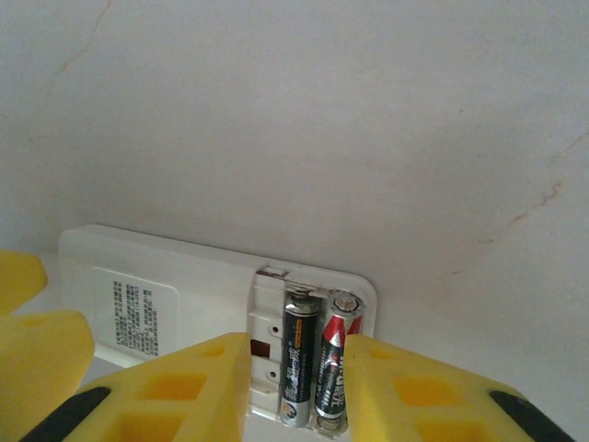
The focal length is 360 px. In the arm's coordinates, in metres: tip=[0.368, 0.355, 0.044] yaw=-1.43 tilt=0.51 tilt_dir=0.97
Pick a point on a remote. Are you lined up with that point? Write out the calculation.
Remote: at (166, 295)
Going straight down, the gripper lands at: (315, 330)
Offset right in the image ≈ -0.053 m
Offset up in the image ≈ 0.004 m
Image right, in the arm's axes = (cos(yaw), sin(yaw)) = (cos(-1.43), sin(-1.43)) = (0.140, -0.990)
Image up, in the arm's axes = (-sin(yaw), cos(yaw)) = (0.990, 0.140)
Move = offset right · image right + offset up · image up = -0.053 · (0.140, -0.990) + 0.004 · (0.990, 0.140) = (-0.003, 0.053) m
Target = tip + move = (0.368, 0.355) + (-0.003, 0.053) = (0.365, 0.408) m
Length of the move = √((-0.003)² + 0.053²) = 0.053 m
Lined up (within 0.02 m)? 0.053 ≥ 0.02, so no
